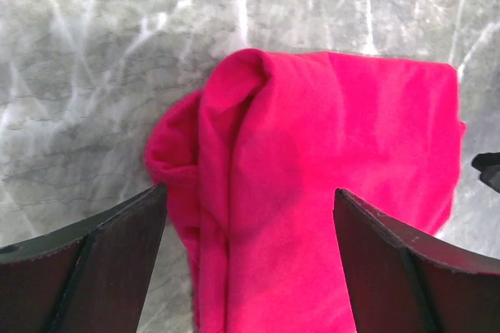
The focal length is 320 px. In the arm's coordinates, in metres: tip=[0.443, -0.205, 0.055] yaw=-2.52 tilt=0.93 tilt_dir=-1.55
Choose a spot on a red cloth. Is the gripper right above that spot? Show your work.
Red cloth: pixel (252, 154)
Where the gripper would land: (244, 192)
Error right in the image ~ 0.004 m
Error up in the image ~ 0.018 m
Image right, in the arm's axes = (cos(yaw), sin(yaw)) = (cos(-2.52), sin(-2.52)) = (-0.813, -0.582)
Image up, in the arm's axes = (-sin(yaw), cos(yaw)) = (0.582, -0.813)
Move = error right * image right + error up * image up = 0.004 * (-0.813, -0.582) + 0.018 * (0.582, -0.813) = (0.007, -0.017) m
New position = tip + move = (0.443, -0.205) + (0.007, -0.017) = (0.450, -0.222) m
Length of the move = sqrt(0.007**2 + (-0.017)**2) = 0.018 m
Lined up (within 0.02 m)? 0.018 < 0.02, so yes
